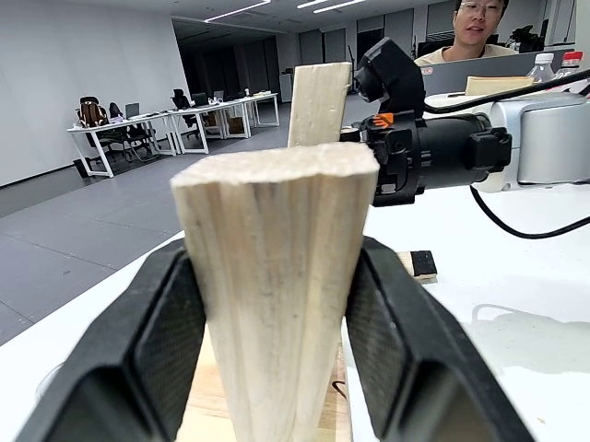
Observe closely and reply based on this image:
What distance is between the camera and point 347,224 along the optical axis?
2.54 inches

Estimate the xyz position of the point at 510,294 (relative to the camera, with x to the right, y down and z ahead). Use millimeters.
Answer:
(230, 64, 296)

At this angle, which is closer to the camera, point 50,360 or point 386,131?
point 386,131

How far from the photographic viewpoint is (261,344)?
84mm

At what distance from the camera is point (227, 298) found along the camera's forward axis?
0.075m

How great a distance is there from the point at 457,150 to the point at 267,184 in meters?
0.188

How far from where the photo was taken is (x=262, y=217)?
0.208 ft

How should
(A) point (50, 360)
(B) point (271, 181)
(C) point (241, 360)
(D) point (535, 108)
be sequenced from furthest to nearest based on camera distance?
(A) point (50, 360) > (D) point (535, 108) > (C) point (241, 360) > (B) point (271, 181)

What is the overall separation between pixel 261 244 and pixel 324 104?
7.6cm

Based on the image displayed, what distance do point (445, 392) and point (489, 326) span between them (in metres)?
0.275

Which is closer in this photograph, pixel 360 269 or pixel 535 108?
pixel 360 269

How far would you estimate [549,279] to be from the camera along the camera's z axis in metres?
0.305

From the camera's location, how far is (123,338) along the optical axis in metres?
0.054

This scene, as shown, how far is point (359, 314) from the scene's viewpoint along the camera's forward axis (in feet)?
0.241

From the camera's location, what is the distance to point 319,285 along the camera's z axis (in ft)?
0.237

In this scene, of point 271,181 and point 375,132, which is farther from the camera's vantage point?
point 375,132

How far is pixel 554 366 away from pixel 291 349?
10.45 inches

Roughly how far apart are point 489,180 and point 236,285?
0.223m

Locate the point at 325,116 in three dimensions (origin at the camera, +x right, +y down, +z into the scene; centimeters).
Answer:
(1.3, -4.9, 11.6)

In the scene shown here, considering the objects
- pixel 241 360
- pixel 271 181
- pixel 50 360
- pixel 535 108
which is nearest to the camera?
pixel 271 181

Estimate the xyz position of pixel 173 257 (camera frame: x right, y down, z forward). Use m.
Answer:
(-0.031, 0.006, 0.072)

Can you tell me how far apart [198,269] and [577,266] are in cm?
42.6

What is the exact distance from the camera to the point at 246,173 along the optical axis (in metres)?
0.064
